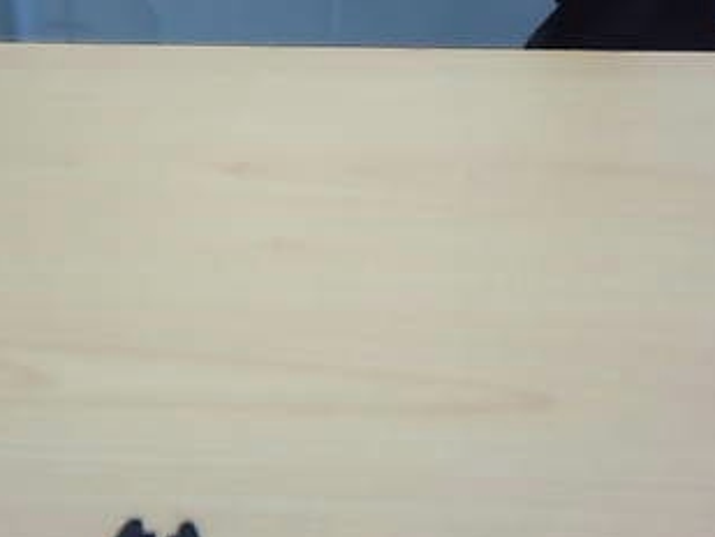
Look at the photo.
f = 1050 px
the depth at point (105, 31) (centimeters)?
197.0

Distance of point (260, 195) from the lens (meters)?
0.563

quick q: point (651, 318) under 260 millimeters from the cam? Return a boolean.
False

